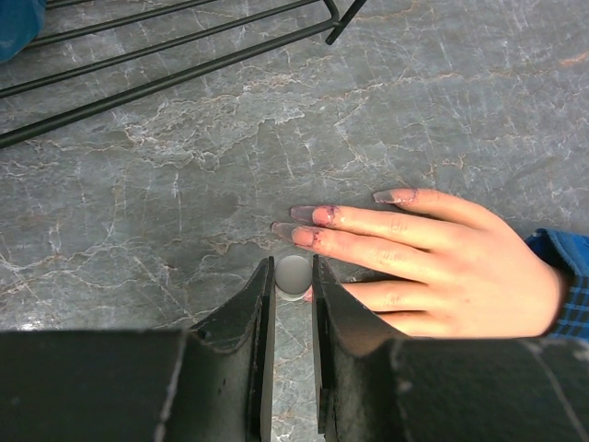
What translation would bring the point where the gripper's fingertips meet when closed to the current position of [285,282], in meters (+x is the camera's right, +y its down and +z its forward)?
(-0.004, 0.004, -0.014)

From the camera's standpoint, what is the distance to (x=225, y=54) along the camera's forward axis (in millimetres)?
197

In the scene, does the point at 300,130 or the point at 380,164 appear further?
the point at 380,164

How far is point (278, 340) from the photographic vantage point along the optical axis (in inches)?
7.29

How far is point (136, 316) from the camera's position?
160 mm

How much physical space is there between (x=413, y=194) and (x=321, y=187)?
0.057 meters

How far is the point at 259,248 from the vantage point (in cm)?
18.8

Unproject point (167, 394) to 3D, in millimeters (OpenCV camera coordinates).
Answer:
(-12, 15, 32)

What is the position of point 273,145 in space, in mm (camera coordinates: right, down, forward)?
(-15, -43, 201)

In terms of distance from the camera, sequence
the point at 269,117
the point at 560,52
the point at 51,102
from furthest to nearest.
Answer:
the point at 560,52
the point at 269,117
the point at 51,102

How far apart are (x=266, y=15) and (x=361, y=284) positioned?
156mm

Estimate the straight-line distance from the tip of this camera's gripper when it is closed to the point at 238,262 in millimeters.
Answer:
44

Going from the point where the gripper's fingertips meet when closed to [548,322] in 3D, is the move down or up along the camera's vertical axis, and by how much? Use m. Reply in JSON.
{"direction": "down", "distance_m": 0.042}

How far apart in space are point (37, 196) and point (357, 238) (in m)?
0.148

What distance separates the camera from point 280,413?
0.588ft

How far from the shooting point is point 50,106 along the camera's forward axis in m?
0.157

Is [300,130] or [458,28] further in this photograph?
[458,28]

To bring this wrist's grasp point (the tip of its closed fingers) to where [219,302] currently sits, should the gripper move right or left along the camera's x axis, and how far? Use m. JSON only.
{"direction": "left", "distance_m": 0.037}

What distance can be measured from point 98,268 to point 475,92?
0.288 meters

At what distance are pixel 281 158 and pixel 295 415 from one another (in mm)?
136

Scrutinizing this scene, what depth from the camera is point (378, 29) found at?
25.0 cm

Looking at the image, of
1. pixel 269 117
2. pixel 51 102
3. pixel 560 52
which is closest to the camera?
pixel 51 102

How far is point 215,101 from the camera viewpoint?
191 mm

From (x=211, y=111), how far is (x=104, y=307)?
10.8 cm

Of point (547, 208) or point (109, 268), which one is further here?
point (547, 208)

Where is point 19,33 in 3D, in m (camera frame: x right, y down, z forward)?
(-0.109, -0.073, 0.139)

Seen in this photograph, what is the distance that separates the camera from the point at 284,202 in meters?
0.199
